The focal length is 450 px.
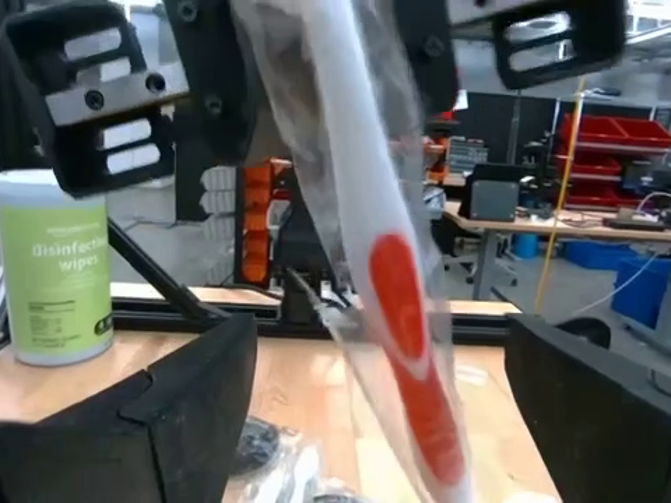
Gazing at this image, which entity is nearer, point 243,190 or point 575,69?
point 575,69

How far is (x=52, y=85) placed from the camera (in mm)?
147

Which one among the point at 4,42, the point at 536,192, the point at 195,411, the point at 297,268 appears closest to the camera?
the point at 195,411

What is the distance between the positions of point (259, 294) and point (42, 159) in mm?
357

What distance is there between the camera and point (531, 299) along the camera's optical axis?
10.765 feet

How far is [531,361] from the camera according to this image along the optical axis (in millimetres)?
92

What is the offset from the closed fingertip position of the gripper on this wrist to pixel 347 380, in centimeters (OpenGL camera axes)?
(0.4, -13.3, -42.1)

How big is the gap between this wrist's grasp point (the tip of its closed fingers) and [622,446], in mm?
54

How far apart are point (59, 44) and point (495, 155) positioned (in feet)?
15.97

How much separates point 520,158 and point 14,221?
4.59 m

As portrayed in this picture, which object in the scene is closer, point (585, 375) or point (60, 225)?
point (585, 375)

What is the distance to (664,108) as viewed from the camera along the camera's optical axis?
4650mm

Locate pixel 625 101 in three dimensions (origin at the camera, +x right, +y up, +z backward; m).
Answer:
(3.015, 1.563, -4.680)

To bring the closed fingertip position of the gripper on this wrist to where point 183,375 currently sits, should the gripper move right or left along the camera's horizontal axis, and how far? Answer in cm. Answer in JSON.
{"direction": "left", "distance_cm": 3.5}

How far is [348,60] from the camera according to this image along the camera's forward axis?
71 millimetres

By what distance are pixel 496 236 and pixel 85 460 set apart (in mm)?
2654

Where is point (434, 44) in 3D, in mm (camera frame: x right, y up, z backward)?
(28, 58, -127)

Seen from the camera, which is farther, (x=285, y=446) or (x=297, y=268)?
(x=297, y=268)

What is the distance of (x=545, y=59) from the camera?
0.493ft

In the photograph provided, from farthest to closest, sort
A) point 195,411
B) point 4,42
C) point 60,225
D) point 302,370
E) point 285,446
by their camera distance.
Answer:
point 302,370, point 60,225, point 285,446, point 4,42, point 195,411

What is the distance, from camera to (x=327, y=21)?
0.07 m

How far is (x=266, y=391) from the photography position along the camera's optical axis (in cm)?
49.5

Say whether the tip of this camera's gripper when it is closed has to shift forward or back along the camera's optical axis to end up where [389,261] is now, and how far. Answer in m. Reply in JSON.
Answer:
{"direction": "back", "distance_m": 0.029}

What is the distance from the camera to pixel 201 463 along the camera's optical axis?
0.07 metres

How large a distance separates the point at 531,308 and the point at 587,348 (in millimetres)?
3332

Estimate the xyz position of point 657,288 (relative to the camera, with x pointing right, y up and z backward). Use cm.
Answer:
(201.0, -23.1, -280.6)

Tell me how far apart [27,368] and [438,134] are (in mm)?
1990
